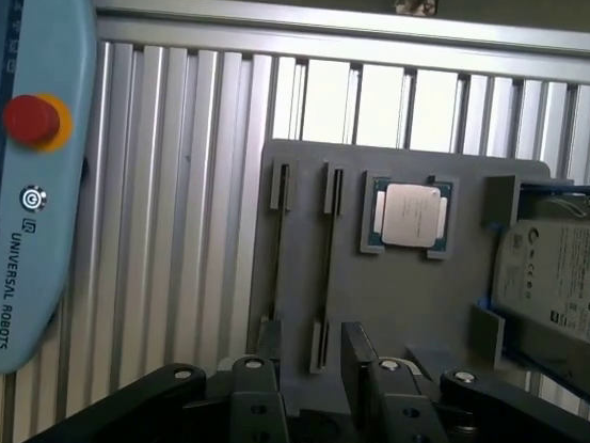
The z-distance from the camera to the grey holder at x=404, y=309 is 31cm.
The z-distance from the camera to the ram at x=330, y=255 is 30cm.
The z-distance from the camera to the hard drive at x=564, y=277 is 24cm.
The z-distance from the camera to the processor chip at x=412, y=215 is 29cm.
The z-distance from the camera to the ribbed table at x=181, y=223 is 31cm.
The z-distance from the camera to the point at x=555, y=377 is 24cm.
